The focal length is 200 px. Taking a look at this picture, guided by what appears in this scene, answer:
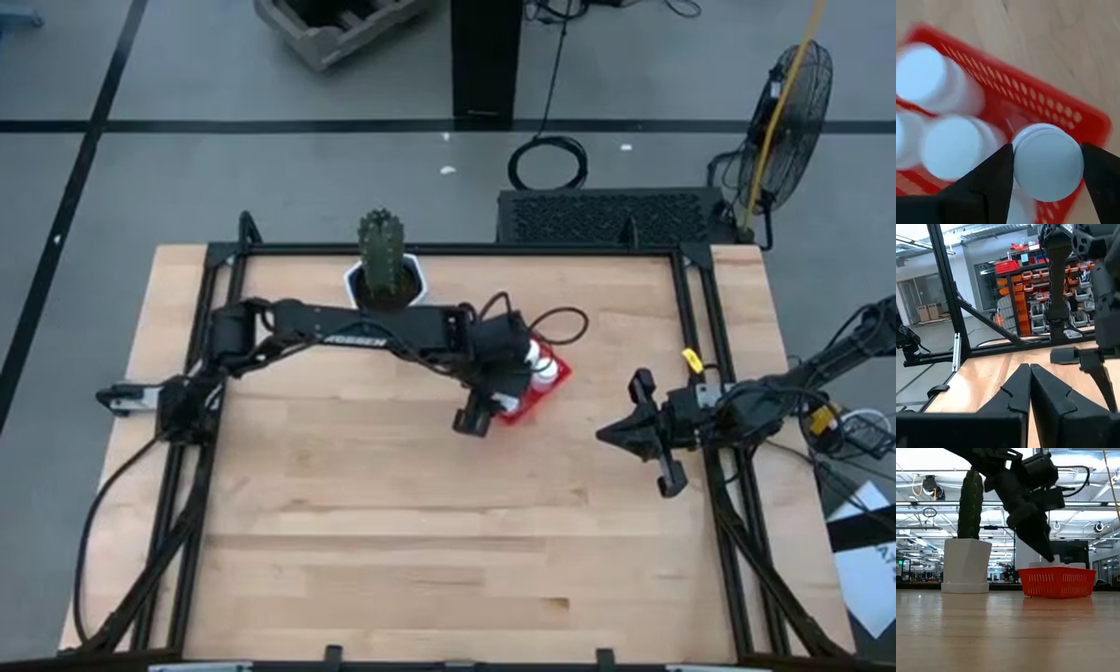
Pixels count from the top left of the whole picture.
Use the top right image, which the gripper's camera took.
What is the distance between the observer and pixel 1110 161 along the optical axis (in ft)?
0.251

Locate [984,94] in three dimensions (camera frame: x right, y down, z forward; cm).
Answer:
(-1.9, -1.5, 17.3)

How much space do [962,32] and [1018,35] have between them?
0.172 ft

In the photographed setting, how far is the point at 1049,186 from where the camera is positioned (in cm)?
9.1

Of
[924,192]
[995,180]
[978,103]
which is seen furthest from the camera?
[978,103]

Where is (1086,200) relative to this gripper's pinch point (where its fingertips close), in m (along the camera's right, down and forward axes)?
(0.039, 0.047, 0.039)

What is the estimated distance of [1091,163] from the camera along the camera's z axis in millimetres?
87

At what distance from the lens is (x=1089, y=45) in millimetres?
164

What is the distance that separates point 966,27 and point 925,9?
47mm

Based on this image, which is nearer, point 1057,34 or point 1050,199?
point 1050,199

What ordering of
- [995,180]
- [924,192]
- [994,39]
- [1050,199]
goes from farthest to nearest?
[994,39] → [924,192] → [1050,199] → [995,180]

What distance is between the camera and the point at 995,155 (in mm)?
89

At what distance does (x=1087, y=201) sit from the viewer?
0.481 ft

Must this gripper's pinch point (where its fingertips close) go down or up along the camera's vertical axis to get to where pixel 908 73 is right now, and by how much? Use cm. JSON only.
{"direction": "up", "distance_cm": 3.9}

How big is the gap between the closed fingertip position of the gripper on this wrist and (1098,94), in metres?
0.079

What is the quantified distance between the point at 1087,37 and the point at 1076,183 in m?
0.127

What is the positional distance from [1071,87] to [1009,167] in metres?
0.100

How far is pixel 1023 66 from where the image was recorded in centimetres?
17.2

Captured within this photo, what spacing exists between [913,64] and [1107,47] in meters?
0.144

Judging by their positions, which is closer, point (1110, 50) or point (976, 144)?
point (976, 144)

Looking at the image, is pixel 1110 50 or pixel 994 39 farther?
pixel 994 39

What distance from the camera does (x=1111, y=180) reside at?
70 millimetres

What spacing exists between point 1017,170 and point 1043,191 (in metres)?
0.015

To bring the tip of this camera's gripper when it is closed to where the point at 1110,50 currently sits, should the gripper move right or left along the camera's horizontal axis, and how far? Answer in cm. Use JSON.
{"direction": "right", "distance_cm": 6.5}

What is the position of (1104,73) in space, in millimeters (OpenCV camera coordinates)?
(79, -31, 158)

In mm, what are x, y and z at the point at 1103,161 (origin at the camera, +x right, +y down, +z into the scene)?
(38, 20, 77)

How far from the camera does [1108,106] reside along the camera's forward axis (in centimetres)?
15.4
